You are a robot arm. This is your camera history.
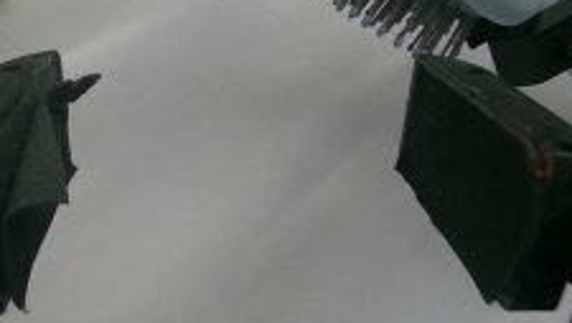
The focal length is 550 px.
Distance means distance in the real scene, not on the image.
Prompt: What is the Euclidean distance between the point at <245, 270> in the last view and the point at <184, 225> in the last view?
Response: 2.7cm

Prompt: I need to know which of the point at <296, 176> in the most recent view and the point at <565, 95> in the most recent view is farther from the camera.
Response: the point at <565, 95> in the most recent view

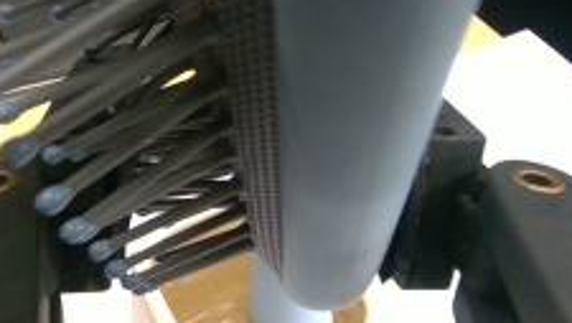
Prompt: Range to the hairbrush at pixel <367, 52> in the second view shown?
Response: 5.2cm

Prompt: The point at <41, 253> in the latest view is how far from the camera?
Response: 6.5cm

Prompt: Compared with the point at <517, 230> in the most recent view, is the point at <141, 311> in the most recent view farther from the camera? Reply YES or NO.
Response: YES

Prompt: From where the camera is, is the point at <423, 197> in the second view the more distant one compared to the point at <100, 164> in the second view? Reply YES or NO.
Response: YES

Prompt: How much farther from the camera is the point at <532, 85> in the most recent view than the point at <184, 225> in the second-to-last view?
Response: 30.6cm

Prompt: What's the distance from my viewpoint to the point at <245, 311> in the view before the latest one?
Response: 18.3cm

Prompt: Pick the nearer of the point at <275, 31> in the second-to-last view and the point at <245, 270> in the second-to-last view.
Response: the point at <245, 270> in the second-to-last view

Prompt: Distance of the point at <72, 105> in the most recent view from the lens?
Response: 6.2cm

